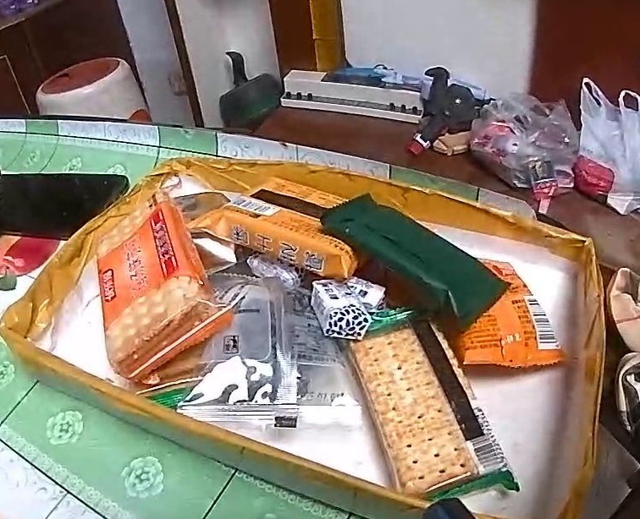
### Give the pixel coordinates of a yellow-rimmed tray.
(x=582, y=324)

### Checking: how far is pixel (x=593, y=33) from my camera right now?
The camera is 1.050 m from pixel (x=593, y=33).

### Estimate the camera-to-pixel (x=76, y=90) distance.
I'd say 1.186 m.

